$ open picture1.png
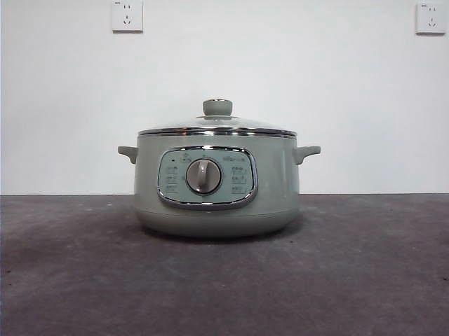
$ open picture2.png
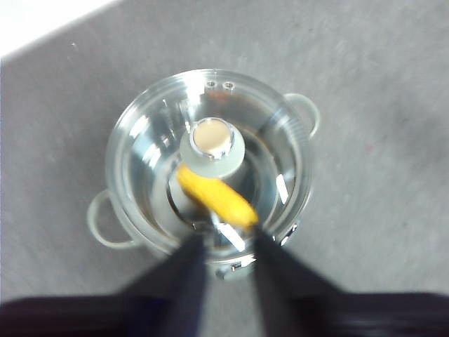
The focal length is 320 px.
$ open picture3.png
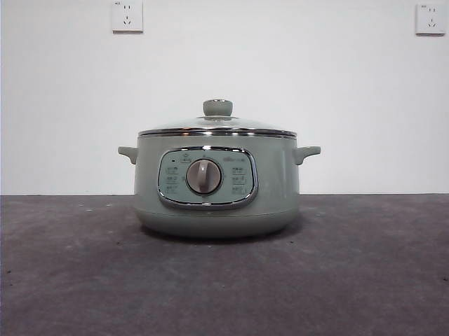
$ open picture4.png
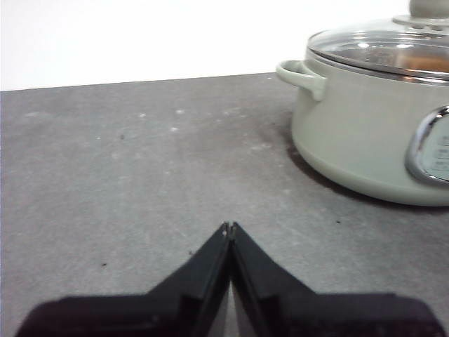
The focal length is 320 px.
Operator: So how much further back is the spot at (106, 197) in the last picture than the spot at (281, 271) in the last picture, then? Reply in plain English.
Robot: The spot at (106, 197) in the last picture is farther from the camera than the spot at (281, 271) in the last picture by 0.257 metres.
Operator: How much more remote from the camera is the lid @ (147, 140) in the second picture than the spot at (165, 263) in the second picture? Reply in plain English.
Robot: The extra depth of the lid @ (147, 140) in the second picture over the spot at (165, 263) in the second picture is 0.311 metres.
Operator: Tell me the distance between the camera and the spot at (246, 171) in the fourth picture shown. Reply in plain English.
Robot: The camera depth at the spot at (246, 171) in the fourth picture shown is 0.390 metres.
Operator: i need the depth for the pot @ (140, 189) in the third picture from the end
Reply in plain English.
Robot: The pot @ (140, 189) in the third picture from the end is at a depth of 0.394 metres.
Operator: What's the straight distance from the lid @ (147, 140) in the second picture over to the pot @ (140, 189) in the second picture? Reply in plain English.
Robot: A straight line from the lid @ (147, 140) in the second picture to the pot @ (140, 189) in the second picture would be 0.063 metres long.
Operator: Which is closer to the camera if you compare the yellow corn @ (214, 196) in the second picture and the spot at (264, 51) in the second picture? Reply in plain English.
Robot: Out of the yellow corn @ (214, 196) in the second picture and the spot at (264, 51) in the second picture, closest to the camera is the yellow corn @ (214, 196) in the second picture.
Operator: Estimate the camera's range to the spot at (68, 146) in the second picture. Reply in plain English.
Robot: The depth of the spot at (68, 146) in the second picture is 0.532 metres.
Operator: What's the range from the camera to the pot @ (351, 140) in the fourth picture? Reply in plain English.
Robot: The camera's distance to the pot @ (351, 140) in the fourth picture comes out to 0.306 metres.
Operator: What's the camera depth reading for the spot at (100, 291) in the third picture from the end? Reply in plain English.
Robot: From the lens, the spot at (100, 291) in the third picture from the end is about 0.449 metres away.
